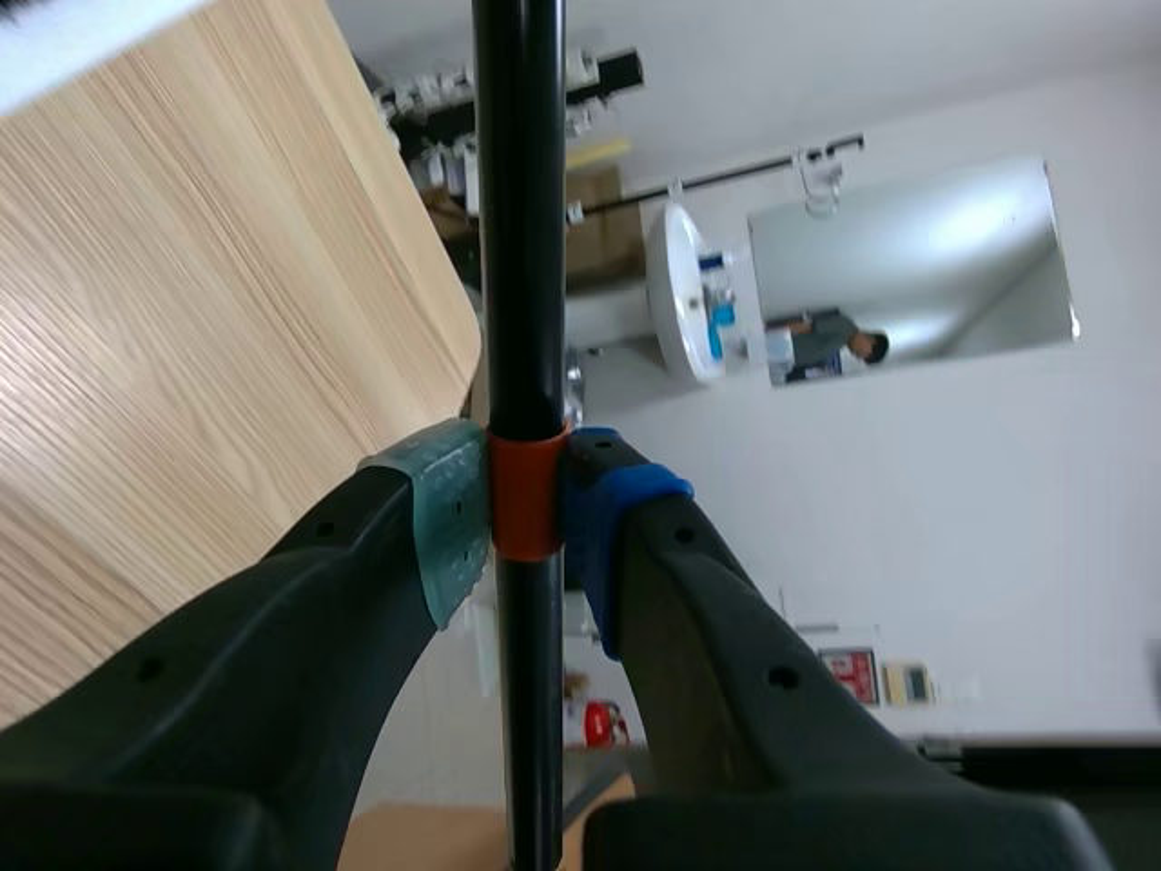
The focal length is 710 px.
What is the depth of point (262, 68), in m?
0.432
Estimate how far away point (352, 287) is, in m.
0.495
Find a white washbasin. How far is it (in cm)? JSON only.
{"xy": [675, 240], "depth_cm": 212.9}
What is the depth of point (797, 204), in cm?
239.0
